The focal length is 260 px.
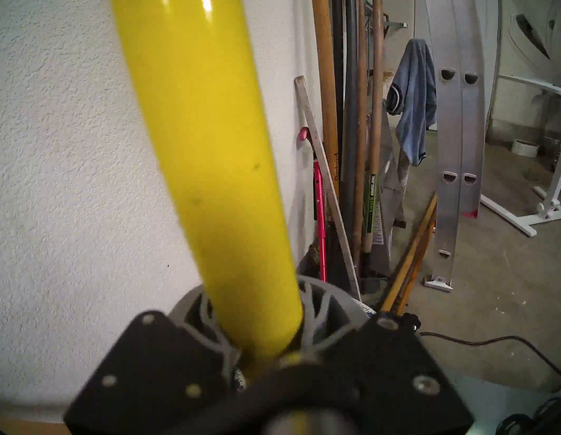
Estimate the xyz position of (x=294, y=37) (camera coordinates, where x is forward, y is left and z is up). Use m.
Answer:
(0.532, -0.036, 0.407)

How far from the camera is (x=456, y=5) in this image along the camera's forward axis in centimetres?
51.0

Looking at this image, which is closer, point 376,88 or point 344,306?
point 344,306

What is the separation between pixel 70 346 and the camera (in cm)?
24.0

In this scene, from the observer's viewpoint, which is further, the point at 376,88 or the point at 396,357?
the point at 376,88

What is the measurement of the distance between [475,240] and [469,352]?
62.2 centimetres

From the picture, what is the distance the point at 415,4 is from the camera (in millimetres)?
2026

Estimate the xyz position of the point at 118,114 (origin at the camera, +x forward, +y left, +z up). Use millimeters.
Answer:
(241, 169, 107)

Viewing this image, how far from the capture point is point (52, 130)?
0.614 ft

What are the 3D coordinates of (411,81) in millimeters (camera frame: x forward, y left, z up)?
(1067, -594, 603)

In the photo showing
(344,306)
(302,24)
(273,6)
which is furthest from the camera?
(302,24)

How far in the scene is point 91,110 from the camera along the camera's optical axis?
21.4cm

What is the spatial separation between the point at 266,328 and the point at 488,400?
784mm

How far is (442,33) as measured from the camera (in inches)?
22.18

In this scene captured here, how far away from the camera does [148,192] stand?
298mm

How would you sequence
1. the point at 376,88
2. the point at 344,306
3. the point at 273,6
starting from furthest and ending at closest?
the point at 376,88, the point at 273,6, the point at 344,306

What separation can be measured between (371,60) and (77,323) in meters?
0.947

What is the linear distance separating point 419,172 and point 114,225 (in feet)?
6.401

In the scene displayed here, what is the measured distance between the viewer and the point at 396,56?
7.666 feet

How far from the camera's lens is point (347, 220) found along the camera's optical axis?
83.8cm

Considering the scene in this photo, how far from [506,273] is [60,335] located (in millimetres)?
1398

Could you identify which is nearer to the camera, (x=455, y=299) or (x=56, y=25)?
(x=56, y=25)

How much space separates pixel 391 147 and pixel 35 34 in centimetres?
117.7
